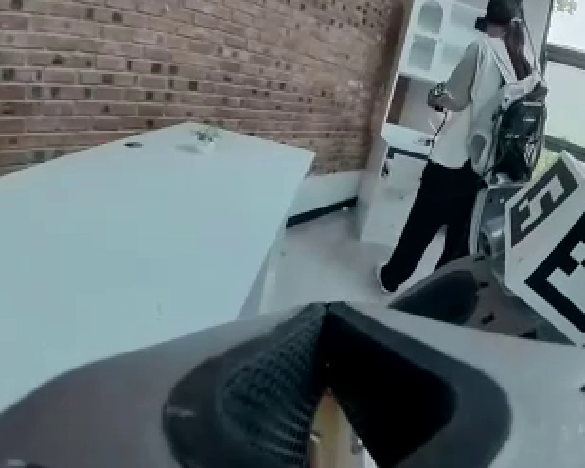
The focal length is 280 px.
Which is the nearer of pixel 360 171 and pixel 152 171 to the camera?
pixel 152 171

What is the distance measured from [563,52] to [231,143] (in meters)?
3.188

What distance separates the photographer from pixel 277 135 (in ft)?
5.656

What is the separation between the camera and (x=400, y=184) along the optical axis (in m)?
1.832

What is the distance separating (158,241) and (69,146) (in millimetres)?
892

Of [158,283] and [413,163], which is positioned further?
[413,163]

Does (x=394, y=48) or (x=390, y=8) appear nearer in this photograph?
(x=390, y=8)

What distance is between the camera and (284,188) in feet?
2.668

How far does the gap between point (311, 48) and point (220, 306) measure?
5.554 feet

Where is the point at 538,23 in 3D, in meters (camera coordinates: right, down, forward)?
(2.271, -1.820, 1.592)

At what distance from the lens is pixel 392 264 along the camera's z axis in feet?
5.282

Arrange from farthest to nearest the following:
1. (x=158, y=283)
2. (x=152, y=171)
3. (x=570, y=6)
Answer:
(x=570, y=6), (x=152, y=171), (x=158, y=283)

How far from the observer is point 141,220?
20.31 inches

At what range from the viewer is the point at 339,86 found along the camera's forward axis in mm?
1882

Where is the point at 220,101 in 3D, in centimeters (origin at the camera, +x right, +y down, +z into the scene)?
(-38.0, -65.7, 133.3)

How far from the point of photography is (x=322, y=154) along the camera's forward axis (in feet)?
7.039

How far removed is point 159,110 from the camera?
3.781 feet

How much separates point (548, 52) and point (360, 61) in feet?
6.622

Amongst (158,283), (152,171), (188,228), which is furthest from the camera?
(152,171)

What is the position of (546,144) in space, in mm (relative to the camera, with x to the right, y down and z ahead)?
(2539, -767, 2133)

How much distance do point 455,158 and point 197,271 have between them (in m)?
1.147

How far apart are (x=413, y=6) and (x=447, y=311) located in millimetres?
2340

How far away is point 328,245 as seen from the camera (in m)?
2.067
